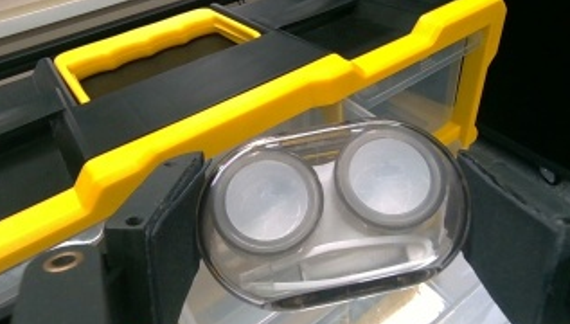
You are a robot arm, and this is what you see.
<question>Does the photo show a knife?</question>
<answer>nope</answer>
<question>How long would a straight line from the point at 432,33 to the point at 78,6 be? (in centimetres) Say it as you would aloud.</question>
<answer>one hundred twelve centimetres</answer>
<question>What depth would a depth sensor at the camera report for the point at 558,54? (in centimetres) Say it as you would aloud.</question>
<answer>one hundred seven centimetres</answer>
